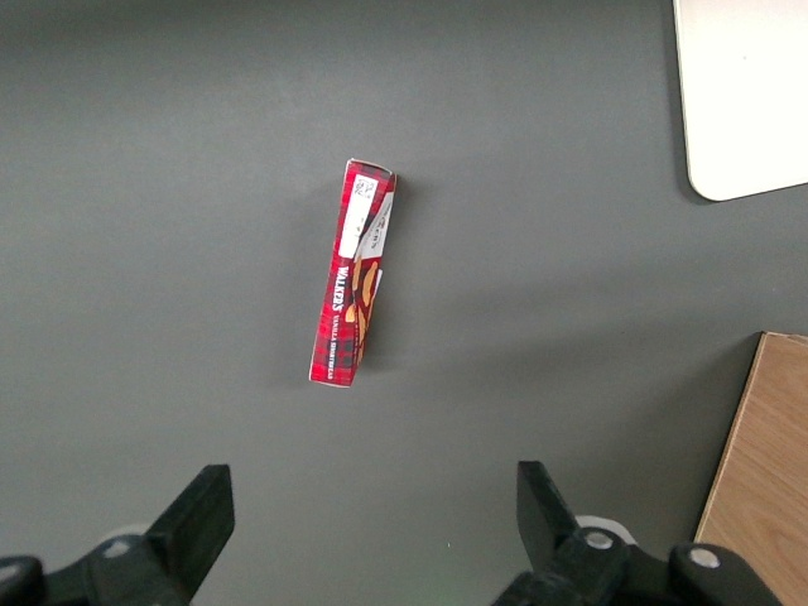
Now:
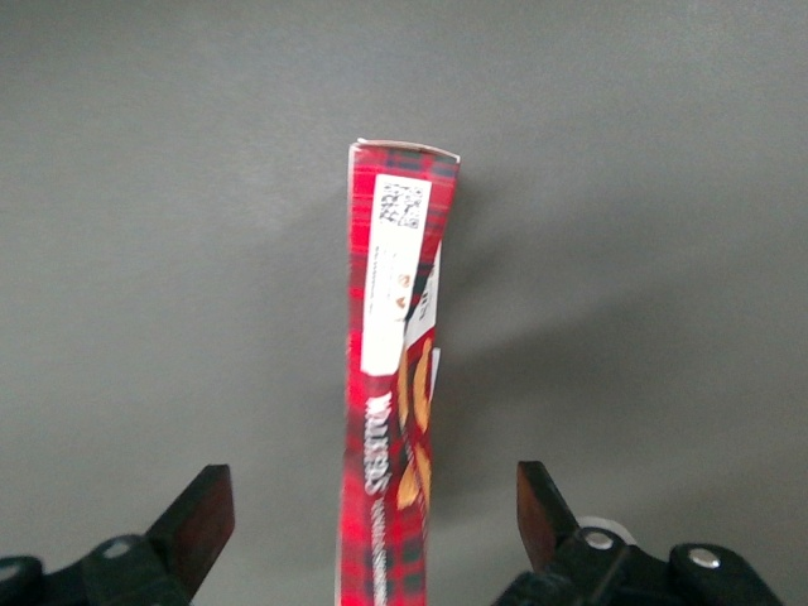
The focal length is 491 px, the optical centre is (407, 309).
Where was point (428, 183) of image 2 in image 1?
[376, 181]
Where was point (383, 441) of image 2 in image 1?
[342, 287]
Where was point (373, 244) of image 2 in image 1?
[350, 203]
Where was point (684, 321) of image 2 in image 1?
[515, 274]
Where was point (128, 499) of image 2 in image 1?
[197, 331]
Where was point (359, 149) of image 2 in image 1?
[350, 163]
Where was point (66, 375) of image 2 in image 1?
[177, 254]
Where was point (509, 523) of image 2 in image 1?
[408, 376]
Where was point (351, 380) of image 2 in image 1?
[333, 259]
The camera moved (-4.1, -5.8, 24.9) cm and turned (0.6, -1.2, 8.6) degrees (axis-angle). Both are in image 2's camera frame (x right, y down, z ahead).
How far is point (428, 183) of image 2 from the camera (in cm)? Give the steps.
Match in image 1: (376, 181)
Lens distortion: small
With the camera's turn undone = (376, 181) rotated by (-0.6, 1.2, -8.6) degrees = (368, 192)
Parallax in x = 368 - 428 = -60 px
Pixels from centre = 368 - 407 = -39 px
Depth = (focal length · move right - pixels from centre · move ahead) / parallax = (491 · (-4.1) - (-39) · 24.9) / (-60) = (-2013.1 - (-971.1)) / (-60) = -1042 / (-60) = 17.4 cm
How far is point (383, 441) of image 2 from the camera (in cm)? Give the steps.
Match in image 1: (342, 287)
Lens distortion: small
With the camera's turn undone = (342, 287) rotated by (-0.6, 1.2, -8.6) degrees = (350, 301)
Parallax in y = 301 - 441 = -140 px
Pixels from centre = 301 - 309 = -8 px
Depth = (focal length · move down - pixels from centre · move ahead) / parallax = (491 · (-5.8) - (-8) · 24.9) / (-140) = (-2847.8 - (-199.2)) / (-140) = -2648.6 / (-140) = 18.9 cm
